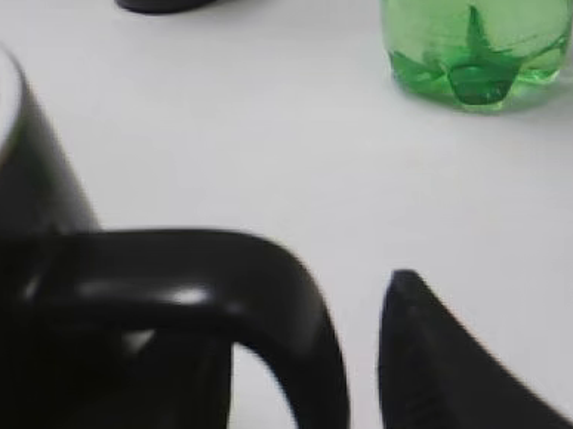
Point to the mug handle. x=267, y=293
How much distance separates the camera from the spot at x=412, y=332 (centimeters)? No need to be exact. 10
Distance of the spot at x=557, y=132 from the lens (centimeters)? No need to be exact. 21
